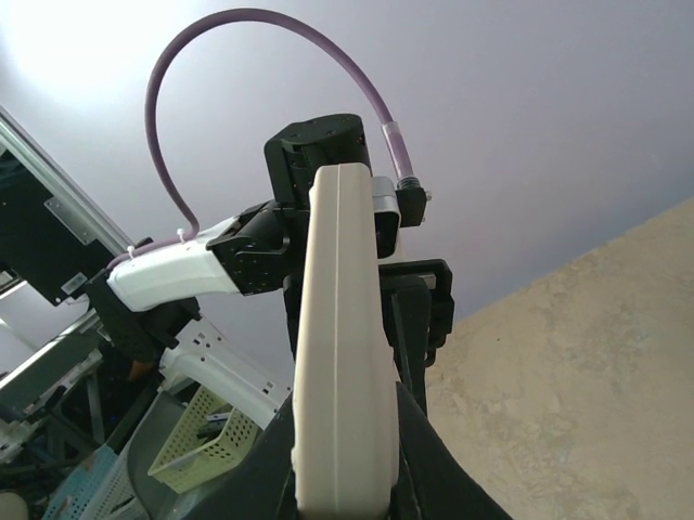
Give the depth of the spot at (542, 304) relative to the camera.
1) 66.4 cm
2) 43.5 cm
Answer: 1
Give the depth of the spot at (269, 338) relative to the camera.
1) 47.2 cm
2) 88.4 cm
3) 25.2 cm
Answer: 2
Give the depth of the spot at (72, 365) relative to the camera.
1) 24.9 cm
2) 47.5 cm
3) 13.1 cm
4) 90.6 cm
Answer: 4
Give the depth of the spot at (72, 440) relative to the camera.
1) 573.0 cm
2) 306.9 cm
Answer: 2
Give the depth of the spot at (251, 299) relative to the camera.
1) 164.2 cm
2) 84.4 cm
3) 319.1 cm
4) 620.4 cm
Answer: 2
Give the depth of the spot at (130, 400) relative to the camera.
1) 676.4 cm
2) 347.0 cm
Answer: 2
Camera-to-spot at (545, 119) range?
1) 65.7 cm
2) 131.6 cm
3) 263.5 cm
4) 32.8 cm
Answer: 1
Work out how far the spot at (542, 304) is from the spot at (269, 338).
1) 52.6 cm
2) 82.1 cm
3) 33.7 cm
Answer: 1
